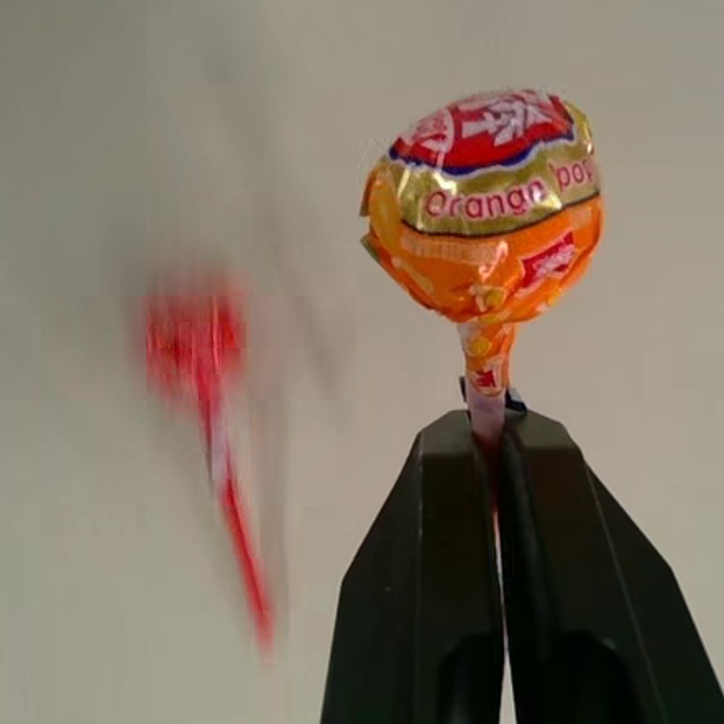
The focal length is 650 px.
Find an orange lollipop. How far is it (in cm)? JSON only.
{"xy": [481, 202], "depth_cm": 8.2}
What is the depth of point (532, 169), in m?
0.083
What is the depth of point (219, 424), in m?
0.179
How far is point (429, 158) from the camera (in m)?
0.084
